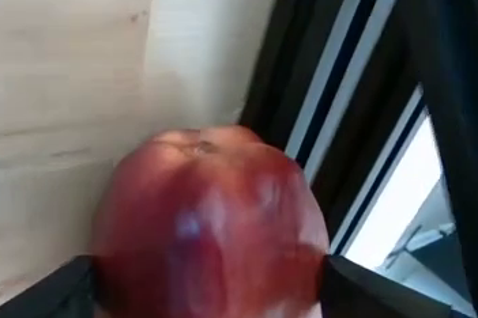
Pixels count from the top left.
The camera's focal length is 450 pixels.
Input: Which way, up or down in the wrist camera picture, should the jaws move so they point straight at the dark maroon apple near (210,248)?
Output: Up
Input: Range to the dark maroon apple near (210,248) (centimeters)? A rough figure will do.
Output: 9 cm
